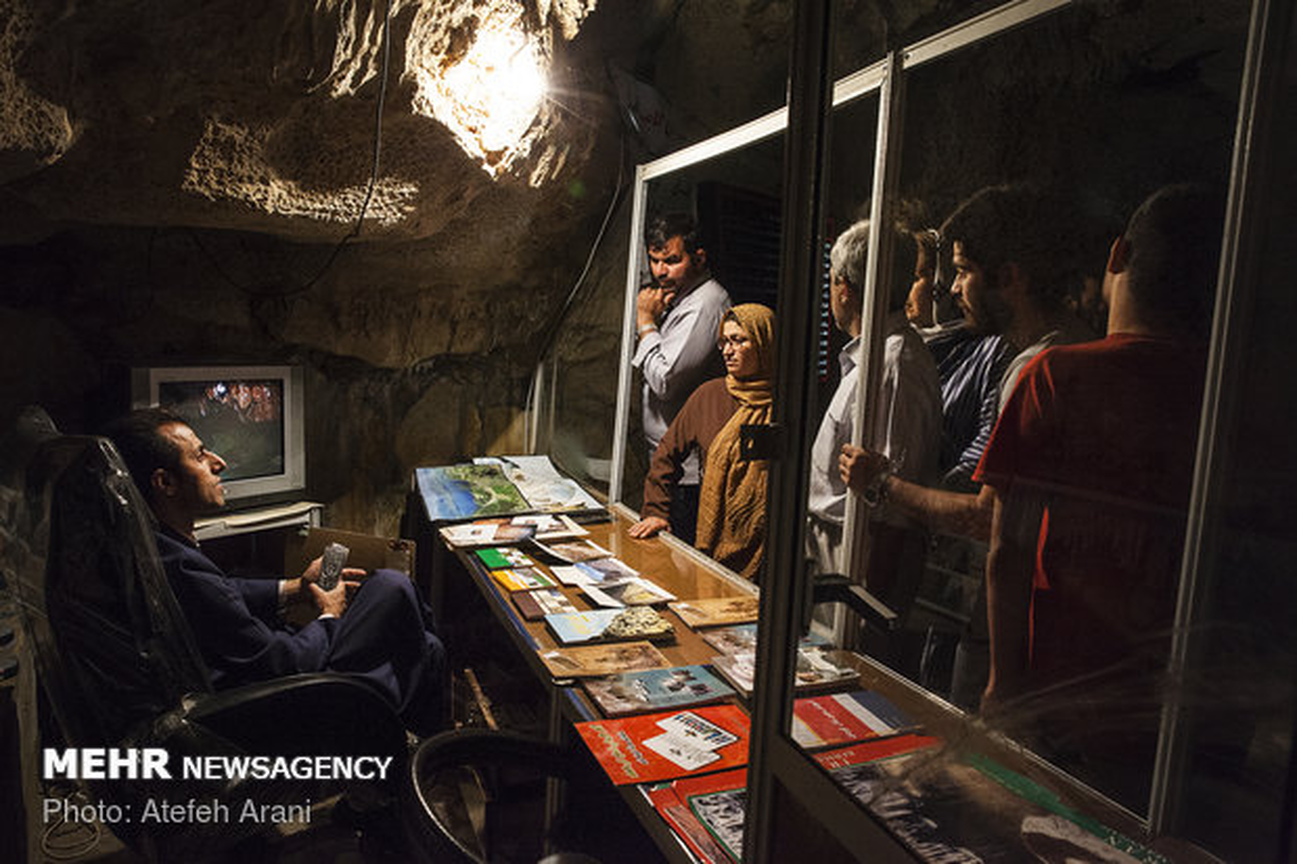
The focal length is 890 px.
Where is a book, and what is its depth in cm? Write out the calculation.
Pixel: (668, 743)
Edge pixels: (590, 749), (747, 735)
Apparent size = √((747 - 590)² + (749 - 735)²) = 158 px
Actual size ≈ 28.4 cm
Depth = focal length × actual size / apparent size = 890 × 28.4 / 158 = 160.0 cm
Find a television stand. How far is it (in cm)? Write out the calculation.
Pixel: (258, 519)
Edge pixels: (195, 530), (323, 509)
Apparent size = √((323 - 195)² + (530 - 509)²) = 130 px
Actual size ≈ 45.1 cm
Depth = focal length × actual size / apparent size = 890 × 45.1 / 130 = 308.8 cm
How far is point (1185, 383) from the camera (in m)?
0.79
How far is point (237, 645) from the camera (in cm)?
215.9
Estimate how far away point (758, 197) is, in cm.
227.2
